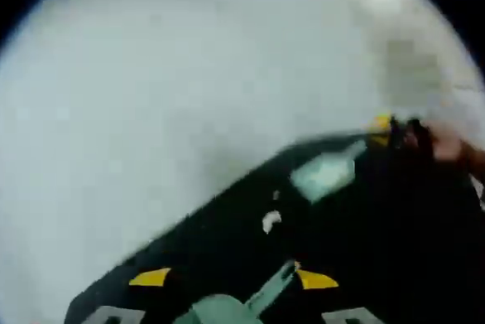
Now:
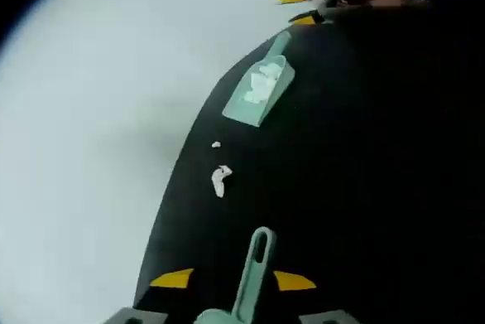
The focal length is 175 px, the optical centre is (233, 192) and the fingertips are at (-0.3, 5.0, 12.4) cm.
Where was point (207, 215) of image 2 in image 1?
[247, 240]
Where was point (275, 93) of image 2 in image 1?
[335, 186]
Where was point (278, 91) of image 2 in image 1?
[337, 186]
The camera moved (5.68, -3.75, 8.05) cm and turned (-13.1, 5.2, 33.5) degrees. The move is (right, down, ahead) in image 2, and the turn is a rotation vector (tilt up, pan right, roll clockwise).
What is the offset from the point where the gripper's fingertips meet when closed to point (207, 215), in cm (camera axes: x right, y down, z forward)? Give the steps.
Match in image 1: (247, 240)
Lens distortion: small
With the camera's turn undone = (247, 240) rotated by (13.1, -5.2, -33.5) degrees = (244, 190)
Parallax in x = 244 - 207 = 37 px
Pixels from centre = 244 - 233 = 11 px
Depth = (focal length * move right - pixels from centre * move ahead) / parallax = (175 * 5.68 - 11 * 8.05) / 37 = (994 - 88.55) / 37 = 905.45 / 37 = 24.5 cm
Right of the camera ≈ -3.8 cm
Down from the camera ≈ 3.3 cm
Offset = (right, down, depth) - fingertips = (-3.8, 3.3, 24.5) - (-0.3, 5.0, 12.4) = (-3.5, -1.7, 12.1) cm
Between the fingers? no
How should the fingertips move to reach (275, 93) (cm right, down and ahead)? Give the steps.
Match in image 1: (335, 186)
Lens distortion: too large to triangulate
Depth ≈ 21.5 cm
Right of the camera ≈ 5.9 cm
Down from the camera ≈ -14.0 cm
Offset = (right, down, depth) - fingertips = (5.9, -14.0, 21.5) - (-0.3, 5.0, 12.4) = (6.2, -19.0, 9.1) cm
Between the fingers? no
